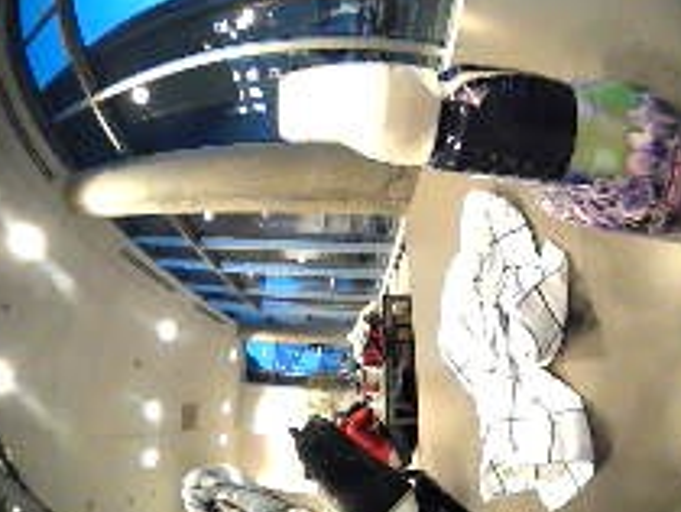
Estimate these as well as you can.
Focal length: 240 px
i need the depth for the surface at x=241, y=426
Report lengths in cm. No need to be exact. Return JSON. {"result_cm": 556}
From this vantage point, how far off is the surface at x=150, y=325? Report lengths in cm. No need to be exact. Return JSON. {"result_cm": 359}
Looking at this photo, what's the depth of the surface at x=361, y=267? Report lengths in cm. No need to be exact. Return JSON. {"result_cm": 434}
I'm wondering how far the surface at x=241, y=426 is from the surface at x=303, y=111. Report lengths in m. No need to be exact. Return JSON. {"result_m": 7.65}
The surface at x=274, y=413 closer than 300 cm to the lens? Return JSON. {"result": false}
